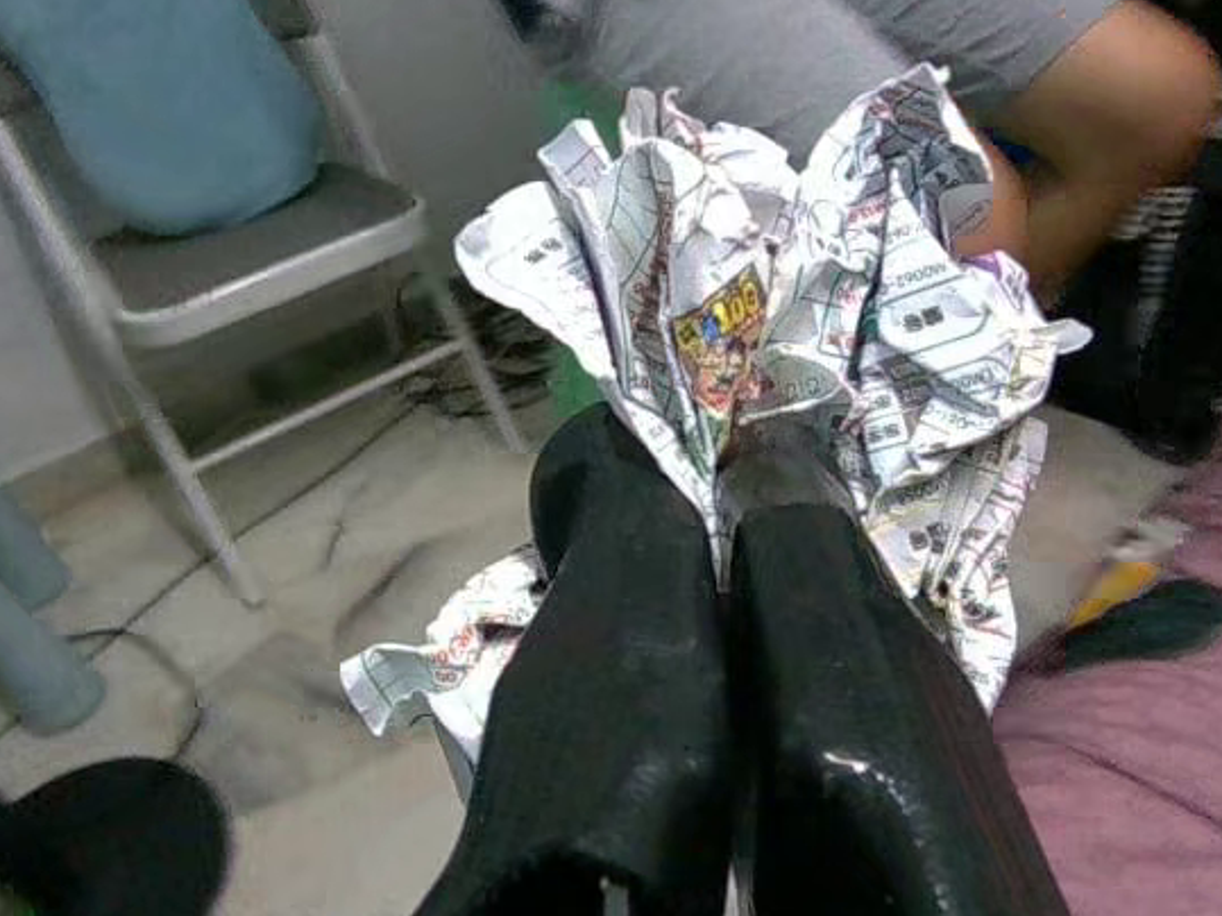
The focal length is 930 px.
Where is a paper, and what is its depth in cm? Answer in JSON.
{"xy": [728, 291], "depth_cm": 9.4}
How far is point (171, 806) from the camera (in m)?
0.895
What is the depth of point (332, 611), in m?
1.083
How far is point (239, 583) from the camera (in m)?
1.095
